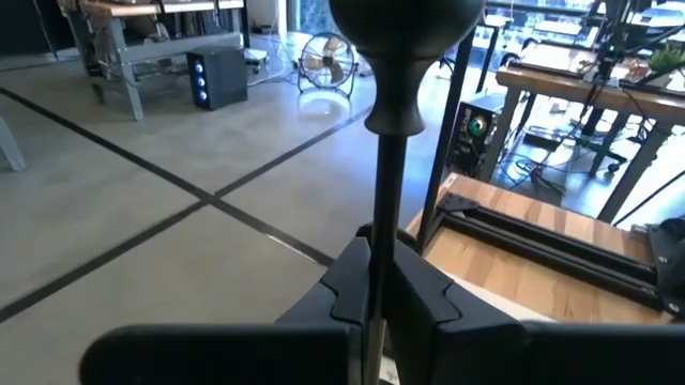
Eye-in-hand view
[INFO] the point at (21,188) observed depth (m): 1.97
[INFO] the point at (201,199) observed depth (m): 2.03
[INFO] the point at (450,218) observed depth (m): 0.57
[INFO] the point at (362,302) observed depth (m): 0.07
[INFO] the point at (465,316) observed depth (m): 0.06
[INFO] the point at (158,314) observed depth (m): 1.37
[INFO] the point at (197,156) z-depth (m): 2.43
